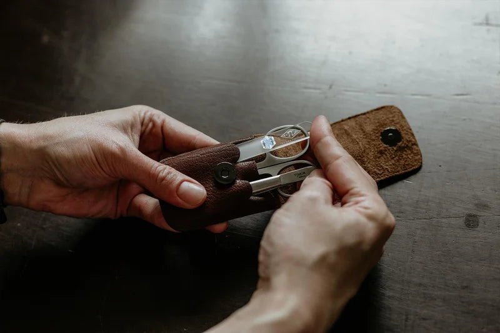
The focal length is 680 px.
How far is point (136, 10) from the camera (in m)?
0.65
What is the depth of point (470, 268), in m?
0.50
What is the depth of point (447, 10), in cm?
59.8
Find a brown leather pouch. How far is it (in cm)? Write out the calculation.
Position in the image: (237, 199)
Opposite edges: (162, 203), (413, 135)
Size in pixels = sqrt((413 - 162)^2 + (203 - 135)^2) = 260 px
Physical size: about 19.0 cm
Depth = focal length * physical size / size in pixels = 680 * 19.0 / 260 = 49.7 cm
